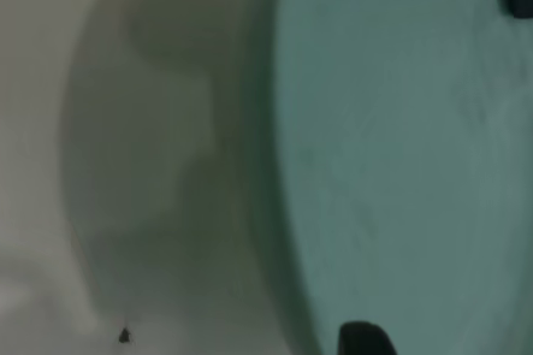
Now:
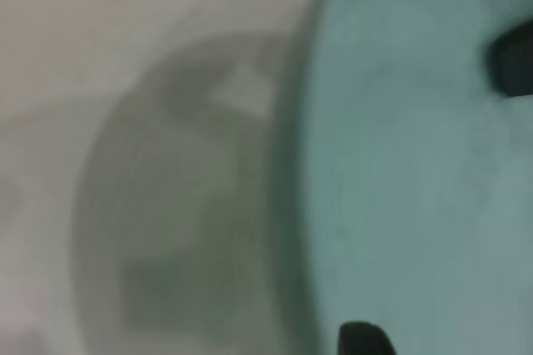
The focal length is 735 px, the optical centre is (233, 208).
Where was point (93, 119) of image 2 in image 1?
[68, 8]
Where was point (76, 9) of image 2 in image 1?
out of view
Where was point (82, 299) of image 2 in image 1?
[53, 213]
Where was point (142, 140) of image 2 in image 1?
[124, 36]
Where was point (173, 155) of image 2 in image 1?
[159, 57]
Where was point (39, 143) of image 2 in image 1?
[4, 32]
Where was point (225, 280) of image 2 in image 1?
[213, 200]
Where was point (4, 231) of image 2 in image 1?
out of view
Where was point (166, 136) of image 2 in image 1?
[151, 34]
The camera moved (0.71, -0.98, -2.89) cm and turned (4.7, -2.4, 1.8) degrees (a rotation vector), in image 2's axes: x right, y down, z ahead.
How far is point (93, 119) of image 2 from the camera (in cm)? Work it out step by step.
Same point in image 1: (68, 8)
Lens distortion: small
Corrected for the turn = (68, 8) rotated by (-4.7, 2.4, -1.8) degrees = (98, 78)
Disparity in y = 78 − 119 = -41 px
Pixels from centre = 78 − 208 = -130 px
Depth = (focal length × move down − pixels from centre × move ahead) ÷ disparity = (735 × (-0.98) − (-130) × (-2.89)) ÷ (-41) = (-720.3 − 375.7) ÷ (-41) = -1096 ÷ (-41) = 26.7 cm
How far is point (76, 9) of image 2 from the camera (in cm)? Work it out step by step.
Same point in image 1: out of view, so can't triangulate
Estimated depth ≈ 27.9 cm
